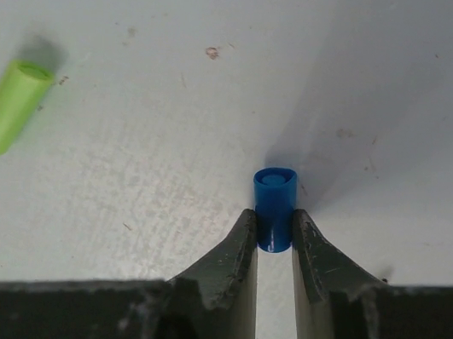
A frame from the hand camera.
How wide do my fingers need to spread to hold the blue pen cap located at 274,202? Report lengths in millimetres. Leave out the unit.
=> 15
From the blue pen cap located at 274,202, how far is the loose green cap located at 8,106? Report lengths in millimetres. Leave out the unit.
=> 100
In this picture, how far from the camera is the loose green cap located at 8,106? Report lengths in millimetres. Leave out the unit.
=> 128
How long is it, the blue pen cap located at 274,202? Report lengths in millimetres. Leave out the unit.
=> 33
